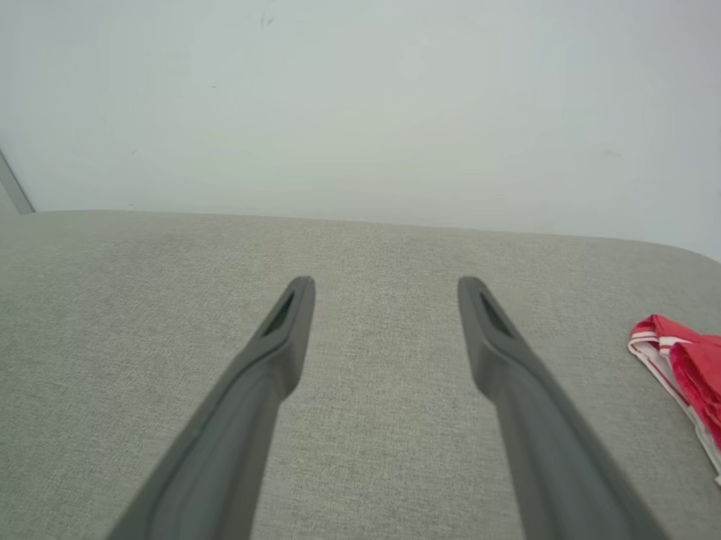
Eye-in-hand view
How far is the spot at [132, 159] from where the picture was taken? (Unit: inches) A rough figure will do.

Roughly 29 in from the viewpoint.

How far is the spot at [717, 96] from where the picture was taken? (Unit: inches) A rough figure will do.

Roughly 19 in from the viewpoint.

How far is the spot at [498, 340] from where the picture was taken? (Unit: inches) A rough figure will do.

Roughly 3 in from the viewpoint.

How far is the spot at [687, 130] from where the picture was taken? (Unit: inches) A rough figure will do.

Roughly 20 in from the viewpoint.

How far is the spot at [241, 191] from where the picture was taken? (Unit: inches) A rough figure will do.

Roughly 29 in from the viewpoint.

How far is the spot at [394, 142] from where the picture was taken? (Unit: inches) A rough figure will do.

Roughly 24 in from the viewpoint.

